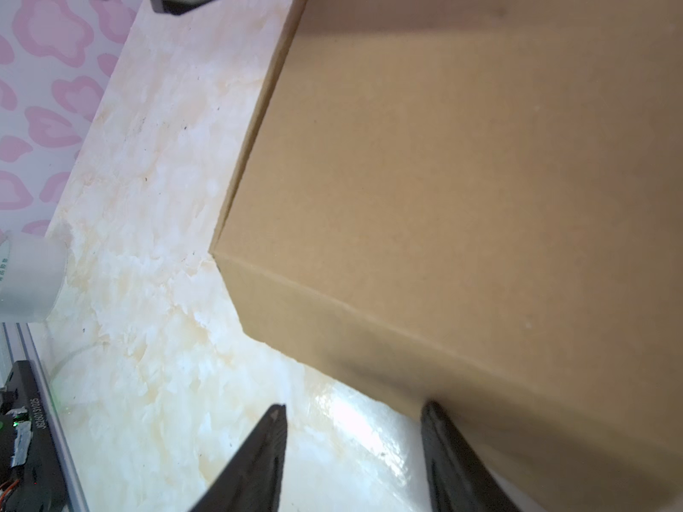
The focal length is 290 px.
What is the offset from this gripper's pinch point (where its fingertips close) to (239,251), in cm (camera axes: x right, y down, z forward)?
(-4.1, -5.2, 1.5)

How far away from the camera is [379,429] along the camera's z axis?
12.3 centimetres

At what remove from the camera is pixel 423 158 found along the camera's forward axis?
88mm

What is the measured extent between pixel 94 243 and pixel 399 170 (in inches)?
14.66

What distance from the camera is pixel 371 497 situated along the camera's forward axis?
0.119 meters

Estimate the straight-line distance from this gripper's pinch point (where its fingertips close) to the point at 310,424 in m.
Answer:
0.057

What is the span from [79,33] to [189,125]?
0.370 meters

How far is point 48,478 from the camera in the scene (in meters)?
0.249

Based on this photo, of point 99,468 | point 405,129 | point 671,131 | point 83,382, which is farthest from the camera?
point 83,382

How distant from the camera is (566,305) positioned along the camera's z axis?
66 millimetres

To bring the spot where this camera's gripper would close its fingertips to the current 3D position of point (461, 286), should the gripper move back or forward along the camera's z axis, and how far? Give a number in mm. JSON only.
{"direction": "back", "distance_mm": 18}

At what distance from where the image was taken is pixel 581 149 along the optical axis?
0.227 feet

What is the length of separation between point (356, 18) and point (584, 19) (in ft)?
0.247

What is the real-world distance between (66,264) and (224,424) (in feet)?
1.085

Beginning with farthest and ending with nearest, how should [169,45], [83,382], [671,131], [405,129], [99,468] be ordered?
[169,45], [83,382], [99,468], [405,129], [671,131]

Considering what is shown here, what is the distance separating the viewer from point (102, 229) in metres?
0.324

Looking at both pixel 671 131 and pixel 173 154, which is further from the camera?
pixel 173 154

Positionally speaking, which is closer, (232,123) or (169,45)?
(232,123)

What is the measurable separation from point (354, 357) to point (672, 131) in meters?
0.103

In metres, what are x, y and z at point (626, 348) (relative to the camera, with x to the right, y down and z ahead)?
(0.063, 0.019, 0.060)

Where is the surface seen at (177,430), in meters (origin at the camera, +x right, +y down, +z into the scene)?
(-0.107, 0.107, 0.192)

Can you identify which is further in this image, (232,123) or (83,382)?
(83,382)

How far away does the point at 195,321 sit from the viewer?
0.206 metres

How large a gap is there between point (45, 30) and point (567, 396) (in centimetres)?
67.9

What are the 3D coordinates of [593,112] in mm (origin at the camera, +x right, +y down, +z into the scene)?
(64, -34, 70)

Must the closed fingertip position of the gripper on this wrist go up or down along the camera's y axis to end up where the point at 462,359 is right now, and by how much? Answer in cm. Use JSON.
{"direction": "up", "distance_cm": 2.6}

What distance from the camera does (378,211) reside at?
90 millimetres
